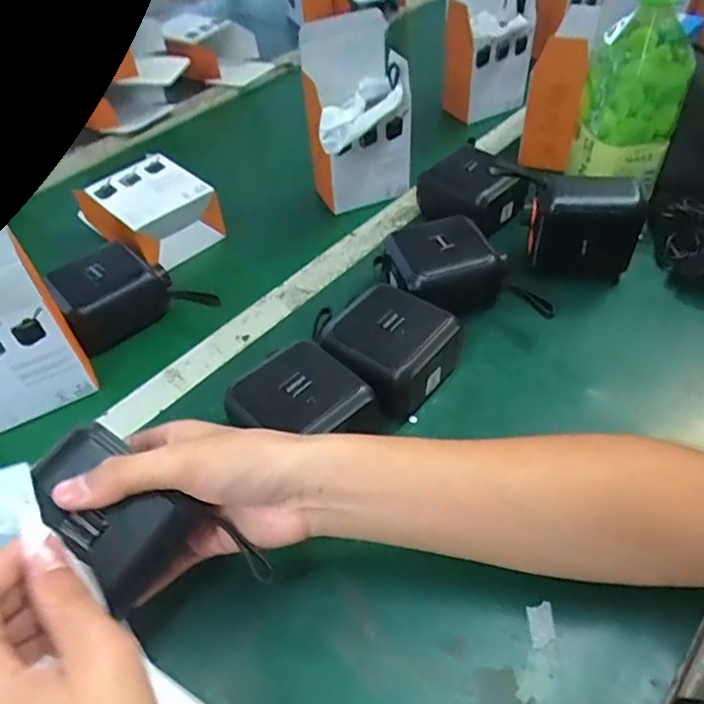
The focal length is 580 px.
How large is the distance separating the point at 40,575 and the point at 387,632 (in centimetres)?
20.1

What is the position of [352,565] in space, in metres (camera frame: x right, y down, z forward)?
(0.000, 0.140, 0.383)

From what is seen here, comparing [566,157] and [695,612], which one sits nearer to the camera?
[695,612]

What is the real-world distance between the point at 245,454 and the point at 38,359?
0.25 metres

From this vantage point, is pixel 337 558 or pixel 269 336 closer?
pixel 337 558

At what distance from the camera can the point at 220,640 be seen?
0.36 metres

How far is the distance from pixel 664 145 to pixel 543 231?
16.4cm

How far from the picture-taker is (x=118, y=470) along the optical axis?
303 mm

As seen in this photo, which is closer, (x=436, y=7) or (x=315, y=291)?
(x=315, y=291)

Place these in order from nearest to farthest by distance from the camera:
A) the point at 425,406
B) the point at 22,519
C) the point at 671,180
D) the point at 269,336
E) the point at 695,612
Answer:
the point at 22,519 → the point at 695,612 → the point at 425,406 → the point at 269,336 → the point at 671,180

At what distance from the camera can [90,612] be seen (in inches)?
10.05

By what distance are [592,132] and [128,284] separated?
18.67 inches

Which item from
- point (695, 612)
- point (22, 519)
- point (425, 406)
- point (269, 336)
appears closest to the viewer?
point (22, 519)

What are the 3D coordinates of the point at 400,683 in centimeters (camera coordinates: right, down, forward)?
(2.8, 19.3, 33.9)

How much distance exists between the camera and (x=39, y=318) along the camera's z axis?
0.45m

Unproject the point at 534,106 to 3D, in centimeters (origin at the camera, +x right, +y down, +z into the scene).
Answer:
(20.2, -27.1, 64.2)

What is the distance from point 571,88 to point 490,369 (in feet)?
1.03

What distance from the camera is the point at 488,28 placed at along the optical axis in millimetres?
713

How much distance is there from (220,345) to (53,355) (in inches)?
5.41

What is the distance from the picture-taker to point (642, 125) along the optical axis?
544mm

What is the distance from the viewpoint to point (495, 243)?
0.64 metres

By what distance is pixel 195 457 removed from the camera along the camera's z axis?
314 millimetres

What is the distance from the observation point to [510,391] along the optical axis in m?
0.49
